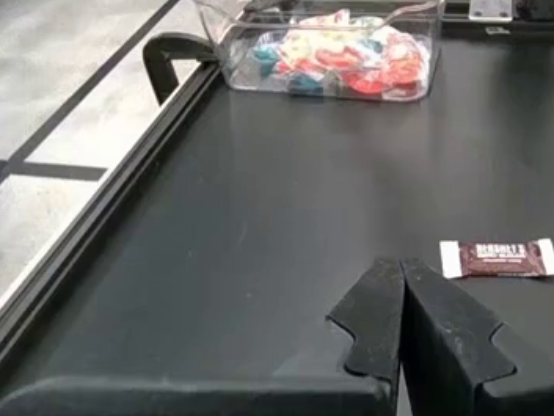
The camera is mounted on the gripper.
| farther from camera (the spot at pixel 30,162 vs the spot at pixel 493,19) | the spot at pixel 30,162 |
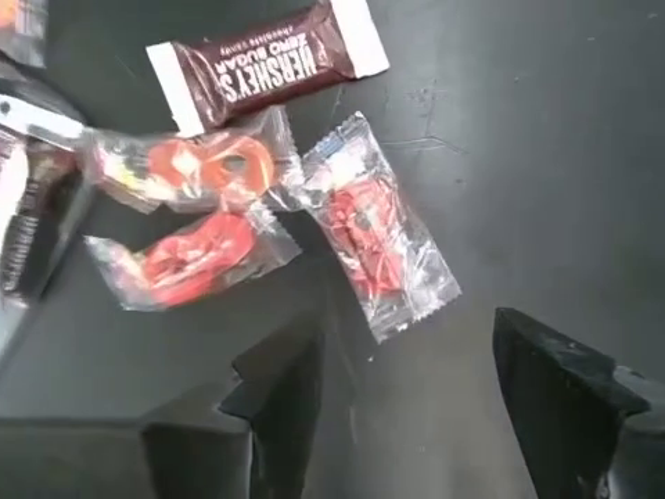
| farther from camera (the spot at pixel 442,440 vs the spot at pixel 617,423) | the spot at pixel 442,440 |
